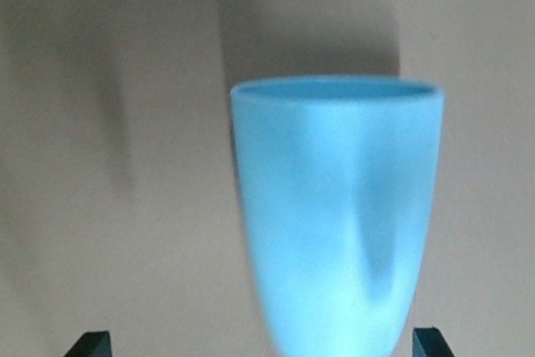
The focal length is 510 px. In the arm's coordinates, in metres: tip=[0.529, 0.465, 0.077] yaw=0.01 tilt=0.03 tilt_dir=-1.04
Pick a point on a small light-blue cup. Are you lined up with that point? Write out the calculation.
Small light-blue cup: at (336, 150)
Spot straight below the gripper: (267, 284)
Offset right in the image: about 0.026 m
Offset up in the image: about 0.057 m
Image right, in the arm's axes = (cos(yaw), sin(yaw)) = (cos(0.01), sin(0.01)) = (1.000, 0.010)
Image up, in the arm's axes = (-sin(yaw), cos(yaw)) = (-0.010, 1.000)
Move = offset right * image right + offset up * image up = 0.026 * (1.000, 0.010) + 0.057 * (-0.010, 1.000) = (0.025, 0.057) m
New position = tip + move = (0.529, 0.465) + (0.025, 0.057) = (0.554, 0.522) m
Distance to move = sqrt(0.025^2 + 0.057^2) = 0.062 m
Lined up (within 0.02 m)? 0.062 >= 0.02, so no
